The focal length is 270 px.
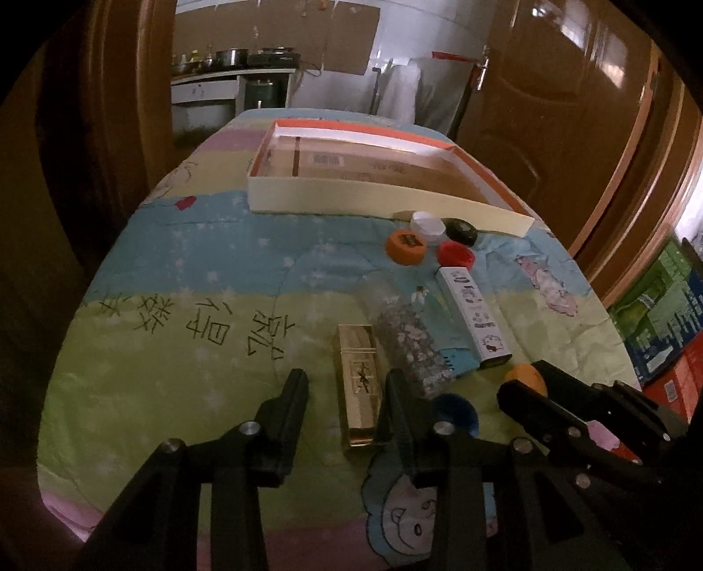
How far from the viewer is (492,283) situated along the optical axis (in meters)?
0.202

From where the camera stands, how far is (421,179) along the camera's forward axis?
304 mm

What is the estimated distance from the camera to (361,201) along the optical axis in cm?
21.4

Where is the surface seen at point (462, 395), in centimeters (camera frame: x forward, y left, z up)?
(13.5, -6.3, -4.9)

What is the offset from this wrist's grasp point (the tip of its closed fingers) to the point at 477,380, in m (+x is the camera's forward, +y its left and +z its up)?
(0.011, -0.076, -0.008)

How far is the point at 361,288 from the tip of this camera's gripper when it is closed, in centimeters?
6.2

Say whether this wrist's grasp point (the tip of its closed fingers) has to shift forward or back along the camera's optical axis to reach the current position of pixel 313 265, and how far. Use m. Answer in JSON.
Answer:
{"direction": "forward", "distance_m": 0.048}

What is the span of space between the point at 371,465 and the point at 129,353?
13.9 centimetres

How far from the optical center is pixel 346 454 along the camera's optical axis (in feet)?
0.356

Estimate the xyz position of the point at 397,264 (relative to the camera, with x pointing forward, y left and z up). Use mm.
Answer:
(195, -36, 31)

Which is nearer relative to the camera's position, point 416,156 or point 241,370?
point 241,370

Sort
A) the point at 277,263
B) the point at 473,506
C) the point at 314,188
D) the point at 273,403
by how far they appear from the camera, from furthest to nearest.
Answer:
the point at 314,188
the point at 277,263
the point at 273,403
the point at 473,506

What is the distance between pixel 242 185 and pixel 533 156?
0.826 meters

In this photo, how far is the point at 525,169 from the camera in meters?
0.628

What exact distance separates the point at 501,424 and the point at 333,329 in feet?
0.368

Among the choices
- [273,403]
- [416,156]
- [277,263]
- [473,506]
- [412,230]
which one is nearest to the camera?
[473,506]

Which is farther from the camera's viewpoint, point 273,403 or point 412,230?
point 412,230

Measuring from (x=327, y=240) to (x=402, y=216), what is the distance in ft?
0.263

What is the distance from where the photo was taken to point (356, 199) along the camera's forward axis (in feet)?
0.699

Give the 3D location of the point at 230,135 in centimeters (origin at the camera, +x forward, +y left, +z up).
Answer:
(34.3, 19.2, 27.8)

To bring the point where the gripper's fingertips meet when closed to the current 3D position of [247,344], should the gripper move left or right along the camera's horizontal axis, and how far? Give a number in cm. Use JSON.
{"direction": "left", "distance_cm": 5.2}

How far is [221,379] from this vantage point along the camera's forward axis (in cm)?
11.8

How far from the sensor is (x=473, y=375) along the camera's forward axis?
0.144 metres

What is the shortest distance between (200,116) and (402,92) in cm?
141.1

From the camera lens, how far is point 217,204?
20.7cm

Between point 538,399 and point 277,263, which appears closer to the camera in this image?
point 538,399

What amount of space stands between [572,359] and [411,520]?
18.3cm
